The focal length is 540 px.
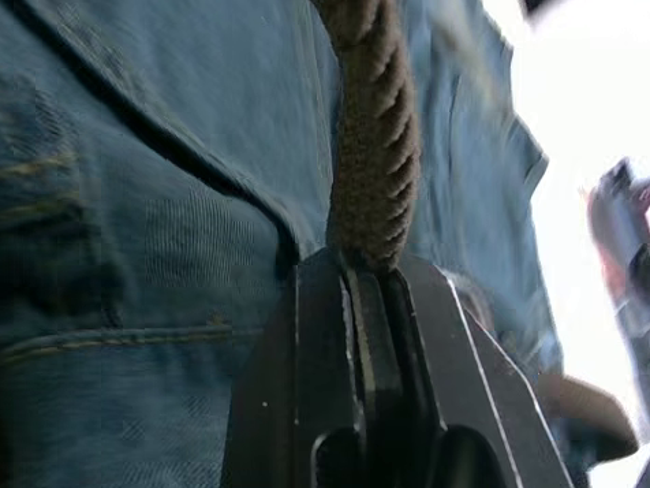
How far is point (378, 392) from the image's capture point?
0.062 m

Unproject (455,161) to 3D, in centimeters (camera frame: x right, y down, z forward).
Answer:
(7.8, -4.9, 32.5)

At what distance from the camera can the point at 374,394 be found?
0.061 meters

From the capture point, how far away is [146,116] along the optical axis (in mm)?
147

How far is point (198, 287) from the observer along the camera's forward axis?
0.453ft

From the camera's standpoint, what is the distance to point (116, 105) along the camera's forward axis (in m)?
0.143

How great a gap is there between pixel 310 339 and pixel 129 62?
0.378 feet

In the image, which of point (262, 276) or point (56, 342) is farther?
point (262, 276)

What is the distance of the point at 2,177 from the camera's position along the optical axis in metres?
0.103

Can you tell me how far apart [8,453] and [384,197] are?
3.30 inches

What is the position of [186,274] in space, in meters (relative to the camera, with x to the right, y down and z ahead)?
(-0.035, 0.008, 0.135)

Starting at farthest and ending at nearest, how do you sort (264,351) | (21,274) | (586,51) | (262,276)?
(586,51) → (262,276) → (21,274) → (264,351)

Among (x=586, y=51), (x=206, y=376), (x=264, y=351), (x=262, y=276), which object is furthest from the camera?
(x=586, y=51)

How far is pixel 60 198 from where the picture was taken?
0.355 feet

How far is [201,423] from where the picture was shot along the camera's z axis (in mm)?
128

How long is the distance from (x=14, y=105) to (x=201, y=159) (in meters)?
0.055

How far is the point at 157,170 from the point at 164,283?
0.028 m

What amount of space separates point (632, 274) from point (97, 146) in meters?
0.211

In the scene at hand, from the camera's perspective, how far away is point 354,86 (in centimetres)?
6.7

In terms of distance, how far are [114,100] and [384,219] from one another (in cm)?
9.9

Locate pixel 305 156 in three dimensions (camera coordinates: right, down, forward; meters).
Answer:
(-0.008, -0.033, 0.207)

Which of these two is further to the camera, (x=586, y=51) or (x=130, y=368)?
(x=586, y=51)

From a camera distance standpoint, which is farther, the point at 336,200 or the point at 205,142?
the point at 205,142
